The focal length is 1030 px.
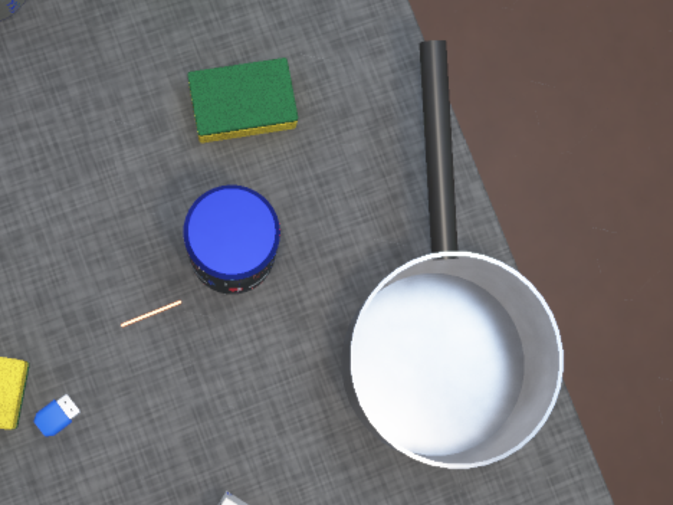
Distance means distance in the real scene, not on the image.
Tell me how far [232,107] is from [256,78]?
0.109 feet

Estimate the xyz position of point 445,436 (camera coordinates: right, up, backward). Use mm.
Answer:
(94, -159, -886)

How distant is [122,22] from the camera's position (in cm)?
91.6

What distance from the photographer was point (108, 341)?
87.4 cm

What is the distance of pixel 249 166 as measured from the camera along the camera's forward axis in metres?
0.91

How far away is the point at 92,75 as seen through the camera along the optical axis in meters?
0.91

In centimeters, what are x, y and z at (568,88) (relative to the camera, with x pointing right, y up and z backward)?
(35.9, 25.3, -159.2)

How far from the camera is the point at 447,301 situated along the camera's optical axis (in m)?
0.90

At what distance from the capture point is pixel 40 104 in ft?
2.95

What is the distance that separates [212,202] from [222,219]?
0.01 meters

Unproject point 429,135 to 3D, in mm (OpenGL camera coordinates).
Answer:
(73, 92, -816)

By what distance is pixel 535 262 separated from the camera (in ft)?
5.07

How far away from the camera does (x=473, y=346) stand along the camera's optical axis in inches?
35.43

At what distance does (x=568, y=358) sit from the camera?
1529 mm
